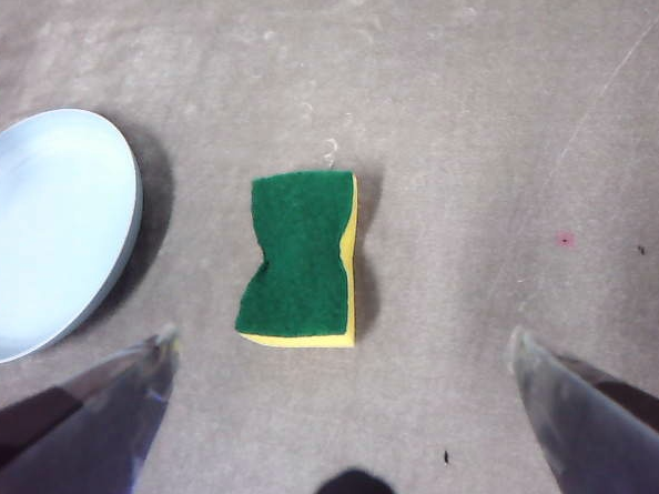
> Compute the depth of the sponge at pixel x=338, y=340 in camera coordinates.
274 millimetres
> For this image, determine the depth of pixel x=570, y=245.
271 millimetres
> Please tell me the depth of pixel x=486, y=395 as seen from the camera.
260 millimetres
> Which sits closer to the camera, pixel x=6, y=454 or pixel x=21, y=155, in this frame?
Pixel x=6, y=454
> pixel x=419, y=403 vs pixel x=541, y=14, which is further away
Pixel x=541, y=14
> If I'm looking through this camera, how far away is pixel x=314, y=102?
362 millimetres
> I'd like to know the distance between pixel x=570, y=245 and the sponge at pixel x=338, y=340.
137 millimetres
